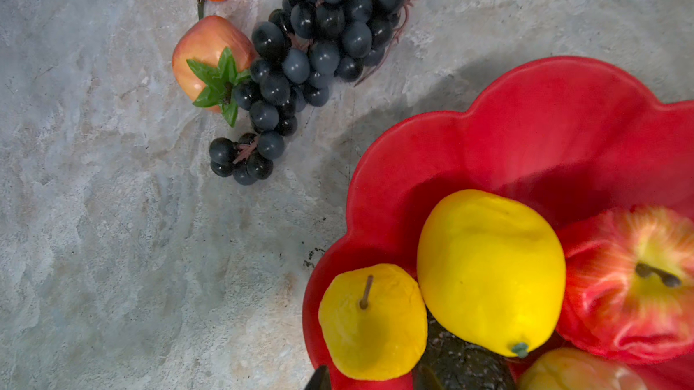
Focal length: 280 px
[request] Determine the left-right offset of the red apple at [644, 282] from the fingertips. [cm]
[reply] Right: 11.0 cm
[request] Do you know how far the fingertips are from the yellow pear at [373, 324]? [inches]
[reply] 1.2 in
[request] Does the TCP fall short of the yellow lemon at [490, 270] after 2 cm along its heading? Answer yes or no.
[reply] Yes
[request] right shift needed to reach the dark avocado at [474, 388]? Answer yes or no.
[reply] Yes
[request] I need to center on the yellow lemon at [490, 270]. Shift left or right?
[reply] Right
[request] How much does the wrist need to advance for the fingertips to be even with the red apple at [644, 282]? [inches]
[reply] 1.0 in
